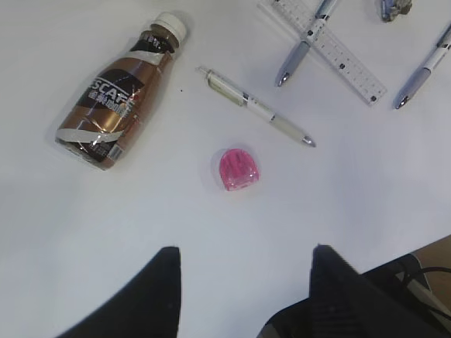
My fingers vs the pink sharpener @ (238, 169): how far apart, left to right, in cm? Reply in plain English.
About 0.4 cm left, I think.
Question for the scene: gripper goes 15 cm ahead in its facing direction — is the pink sharpener @ (238, 169) still beyond it? Answer yes or no.
Yes.
